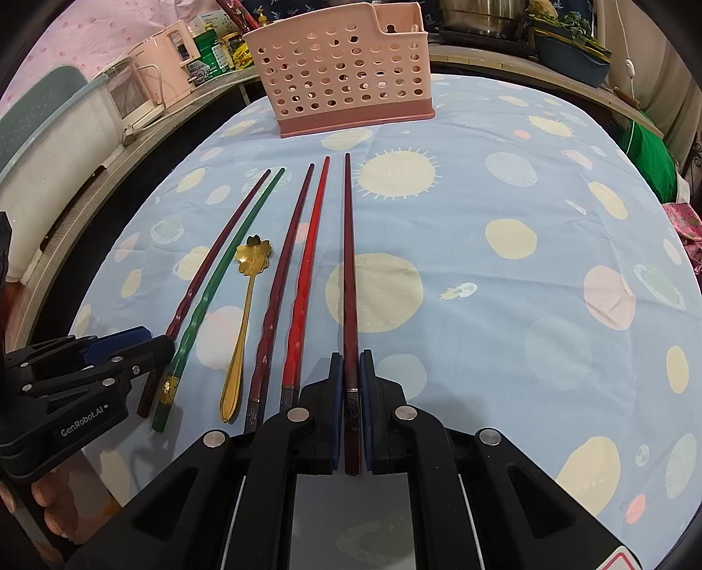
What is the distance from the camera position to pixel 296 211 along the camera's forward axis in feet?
0.63

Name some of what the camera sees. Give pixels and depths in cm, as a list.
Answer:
- table (526,262): 13.7 cm
- bright red chopstick (306,276): 16.1 cm

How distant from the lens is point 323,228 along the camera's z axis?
0.18 m

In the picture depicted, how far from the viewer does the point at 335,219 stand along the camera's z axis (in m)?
0.18

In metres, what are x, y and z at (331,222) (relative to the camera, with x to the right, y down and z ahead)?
(-0.015, -0.050, 0.183)

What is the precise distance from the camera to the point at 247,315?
15.7 centimetres

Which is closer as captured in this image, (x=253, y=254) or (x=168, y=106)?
(x=253, y=254)

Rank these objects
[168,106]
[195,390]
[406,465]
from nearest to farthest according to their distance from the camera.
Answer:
1. [406,465]
2. [195,390]
3. [168,106]

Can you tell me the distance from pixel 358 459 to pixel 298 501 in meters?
0.04

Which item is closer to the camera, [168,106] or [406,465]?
[406,465]

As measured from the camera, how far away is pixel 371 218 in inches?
7.01

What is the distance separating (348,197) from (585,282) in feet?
0.57

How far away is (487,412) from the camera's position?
10.4 centimetres

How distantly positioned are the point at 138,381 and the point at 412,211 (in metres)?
0.23

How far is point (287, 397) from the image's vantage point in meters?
0.12

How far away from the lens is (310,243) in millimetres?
174

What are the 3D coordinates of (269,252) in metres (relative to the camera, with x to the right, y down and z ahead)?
(-0.056, -0.028, 0.175)

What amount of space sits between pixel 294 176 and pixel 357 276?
0.427ft
